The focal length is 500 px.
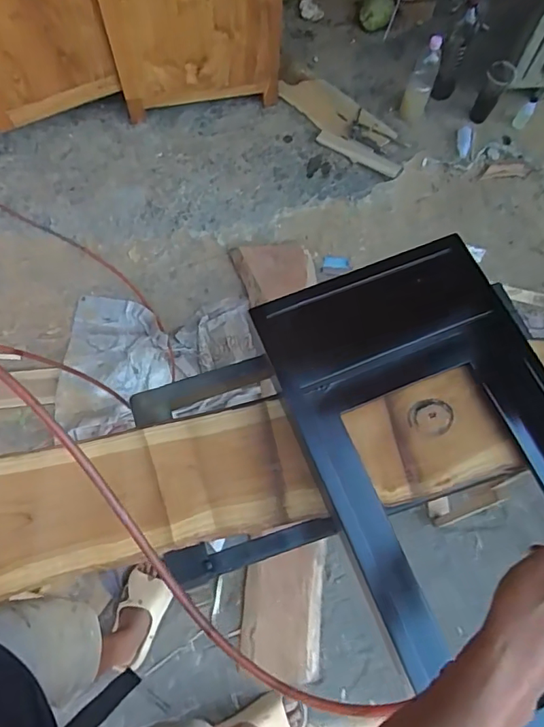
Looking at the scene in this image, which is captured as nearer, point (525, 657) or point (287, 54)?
point (525, 657)

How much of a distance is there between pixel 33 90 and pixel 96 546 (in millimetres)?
1292

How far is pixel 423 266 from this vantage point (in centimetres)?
66.4

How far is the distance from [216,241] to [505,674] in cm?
136.0

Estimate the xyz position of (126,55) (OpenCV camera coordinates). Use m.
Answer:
(-0.396, -0.835, 1.337)

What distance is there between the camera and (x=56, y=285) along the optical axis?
4.772 feet

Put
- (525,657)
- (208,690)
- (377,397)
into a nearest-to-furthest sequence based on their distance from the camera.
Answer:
(525,657), (377,397), (208,690)

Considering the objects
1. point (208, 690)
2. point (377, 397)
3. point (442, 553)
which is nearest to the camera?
point (377, 397)

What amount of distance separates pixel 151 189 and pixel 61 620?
1.190m

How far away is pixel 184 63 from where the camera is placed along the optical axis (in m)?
1.389

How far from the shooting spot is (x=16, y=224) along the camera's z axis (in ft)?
4.845

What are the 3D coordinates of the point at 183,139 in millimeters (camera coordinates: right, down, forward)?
(-279, -703, 1553)

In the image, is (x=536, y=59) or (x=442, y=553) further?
(x=536, y=59)

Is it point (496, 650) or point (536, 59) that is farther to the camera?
point (536, 59)

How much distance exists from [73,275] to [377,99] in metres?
1.110

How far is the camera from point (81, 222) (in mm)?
1475

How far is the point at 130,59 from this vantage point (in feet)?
4.425

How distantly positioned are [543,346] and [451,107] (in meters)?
1.275

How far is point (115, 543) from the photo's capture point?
1.869ft

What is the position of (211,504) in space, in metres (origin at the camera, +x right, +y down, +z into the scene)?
(-0.071, 0.165, 0.586)

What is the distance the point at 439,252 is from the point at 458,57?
1198 millimetres

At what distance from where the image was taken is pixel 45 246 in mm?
1472

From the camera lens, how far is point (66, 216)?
4.828 feet
